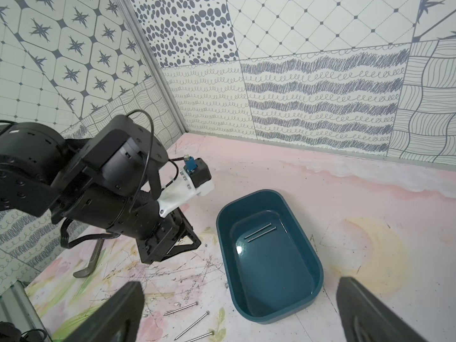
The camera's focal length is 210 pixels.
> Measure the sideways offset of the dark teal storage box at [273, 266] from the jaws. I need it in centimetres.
right: 7.2 cm
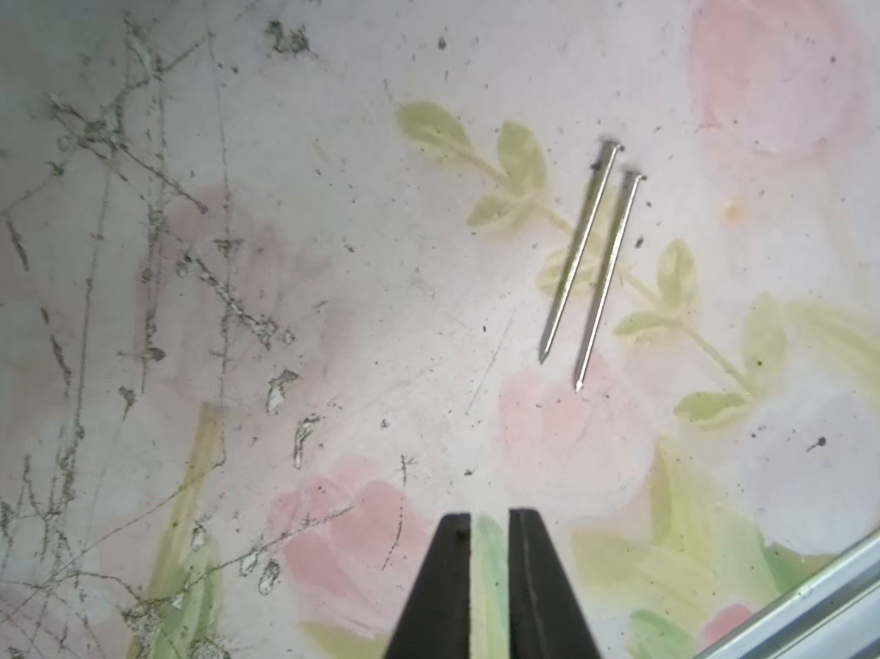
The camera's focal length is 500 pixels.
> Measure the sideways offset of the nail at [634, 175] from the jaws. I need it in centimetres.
right: 4.7 cm
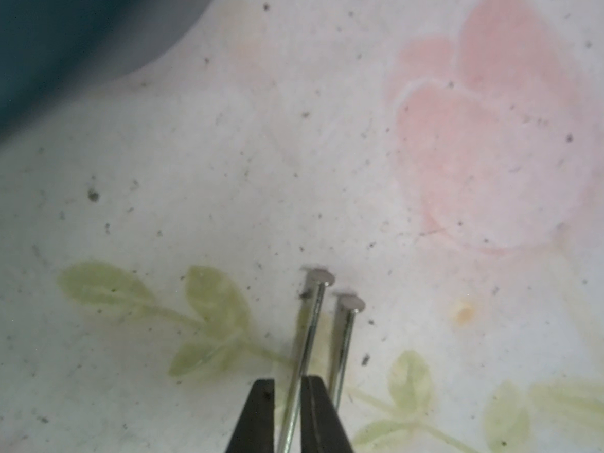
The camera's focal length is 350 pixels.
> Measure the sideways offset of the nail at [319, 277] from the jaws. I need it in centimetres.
right: 0.8 cm
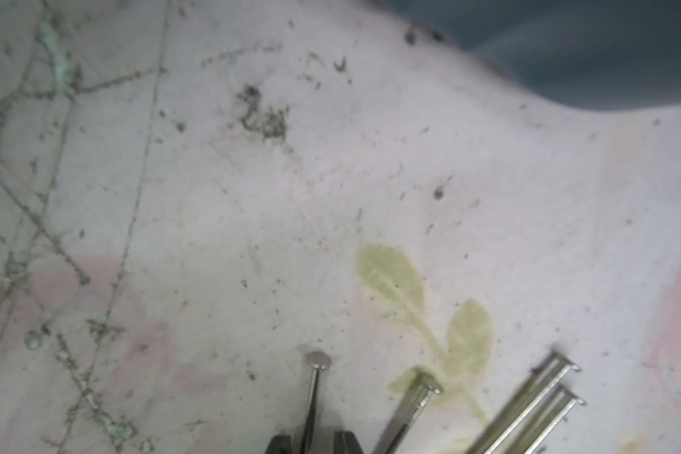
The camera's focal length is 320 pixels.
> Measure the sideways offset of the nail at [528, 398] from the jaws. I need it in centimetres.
right: 6.6 cm
